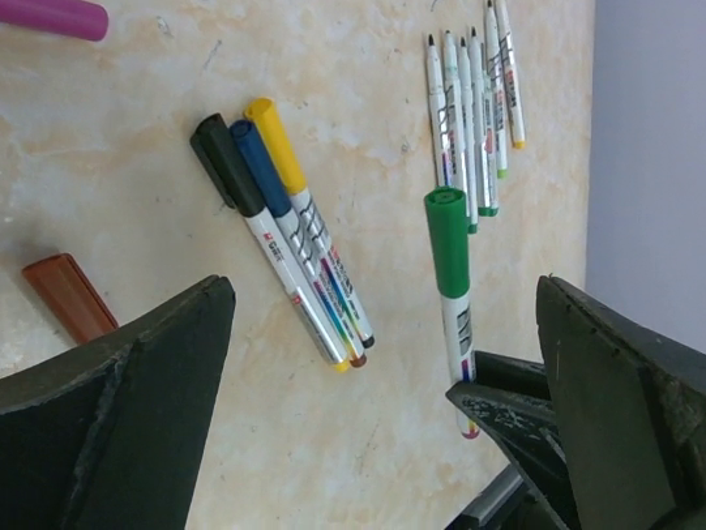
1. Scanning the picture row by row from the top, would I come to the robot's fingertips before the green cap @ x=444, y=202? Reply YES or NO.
NO.
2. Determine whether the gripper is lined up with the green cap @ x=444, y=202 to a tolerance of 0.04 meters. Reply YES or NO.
YES.
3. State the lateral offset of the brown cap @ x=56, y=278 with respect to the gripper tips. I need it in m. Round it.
Left: 0.09 meters.
